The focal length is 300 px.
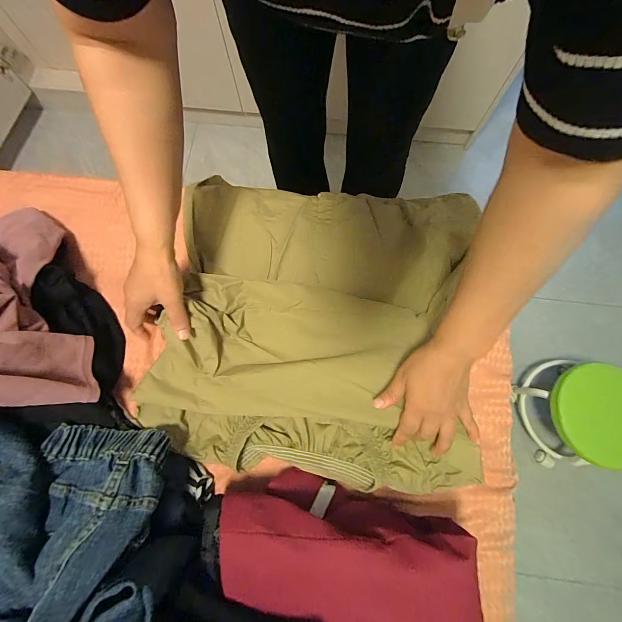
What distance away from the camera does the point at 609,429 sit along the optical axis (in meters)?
0.710

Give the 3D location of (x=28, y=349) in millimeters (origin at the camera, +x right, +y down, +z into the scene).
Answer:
(-344, 47, 371)

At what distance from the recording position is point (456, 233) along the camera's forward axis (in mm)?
472

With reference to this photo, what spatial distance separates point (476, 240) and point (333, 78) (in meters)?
0.452

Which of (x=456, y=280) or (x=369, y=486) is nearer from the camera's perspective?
(x=369, y=486)

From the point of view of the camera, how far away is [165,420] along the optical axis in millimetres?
434

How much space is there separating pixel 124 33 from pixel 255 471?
51.7 centimetres

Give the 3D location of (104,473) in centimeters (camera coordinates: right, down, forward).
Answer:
(-24.3, 19.0, 35.7)

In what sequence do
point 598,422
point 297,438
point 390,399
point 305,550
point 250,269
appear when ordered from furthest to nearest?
point 598,422, point 250,269, point 297,438, point 390,399, point 305,550

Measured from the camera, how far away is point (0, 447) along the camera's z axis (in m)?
0.354

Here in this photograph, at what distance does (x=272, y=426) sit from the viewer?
44.2cm

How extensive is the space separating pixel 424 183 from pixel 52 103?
4.938 feet

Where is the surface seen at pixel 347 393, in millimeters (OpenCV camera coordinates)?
(51, 115, 423)

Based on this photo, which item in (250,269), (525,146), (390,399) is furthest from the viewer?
(250,269)

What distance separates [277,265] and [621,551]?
53.09 inches

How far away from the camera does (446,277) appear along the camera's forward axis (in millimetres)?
460

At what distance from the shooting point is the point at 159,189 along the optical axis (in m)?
0.340

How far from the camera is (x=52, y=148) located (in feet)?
3.958

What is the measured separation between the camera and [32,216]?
50.5cm

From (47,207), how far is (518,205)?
2.320ft

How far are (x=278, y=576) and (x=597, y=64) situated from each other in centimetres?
48.4

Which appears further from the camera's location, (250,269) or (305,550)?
(250,269)

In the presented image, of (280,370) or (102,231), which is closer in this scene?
(280,370)
